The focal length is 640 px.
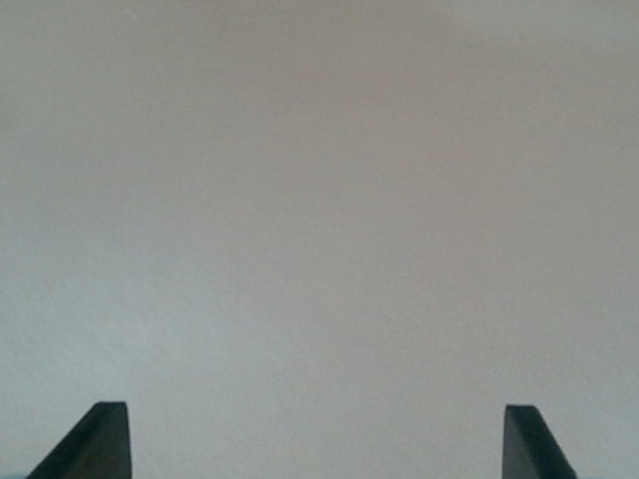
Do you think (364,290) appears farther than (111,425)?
Yes

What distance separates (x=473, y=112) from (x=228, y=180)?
18.5 centimetres

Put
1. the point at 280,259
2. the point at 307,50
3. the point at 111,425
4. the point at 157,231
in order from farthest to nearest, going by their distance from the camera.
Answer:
the point at 307,50 → the point at 157,231 → the point at 280,259 → the point at 111,425

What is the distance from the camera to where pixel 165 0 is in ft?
1.84

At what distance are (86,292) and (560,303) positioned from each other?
318 millimetres

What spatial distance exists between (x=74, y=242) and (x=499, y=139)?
0.32 meters

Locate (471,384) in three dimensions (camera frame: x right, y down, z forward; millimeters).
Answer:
(90, 85, 377)

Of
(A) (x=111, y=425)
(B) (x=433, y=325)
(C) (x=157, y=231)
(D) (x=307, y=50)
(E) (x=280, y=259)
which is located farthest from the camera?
(D) (x=307, y=50)

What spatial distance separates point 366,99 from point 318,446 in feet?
0.81

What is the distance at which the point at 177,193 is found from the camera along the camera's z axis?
18.71 inches

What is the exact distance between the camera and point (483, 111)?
449mm

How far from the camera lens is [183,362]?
42.1cm

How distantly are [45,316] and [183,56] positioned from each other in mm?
231

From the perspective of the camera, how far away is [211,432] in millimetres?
399

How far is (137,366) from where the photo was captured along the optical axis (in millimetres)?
426

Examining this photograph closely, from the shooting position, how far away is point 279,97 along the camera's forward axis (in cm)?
49.2

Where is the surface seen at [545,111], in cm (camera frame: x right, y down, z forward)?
(16.0, -9.1, 43.8)

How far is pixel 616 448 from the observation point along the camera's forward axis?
347 mm

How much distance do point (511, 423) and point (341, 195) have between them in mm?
314

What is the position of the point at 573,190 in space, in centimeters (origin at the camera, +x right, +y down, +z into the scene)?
(16.8, -3.3, 41.0)

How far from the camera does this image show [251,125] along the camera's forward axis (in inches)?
19.13

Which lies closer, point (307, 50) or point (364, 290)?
point (364, 290)

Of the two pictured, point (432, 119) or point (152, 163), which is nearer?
point (432, 119)
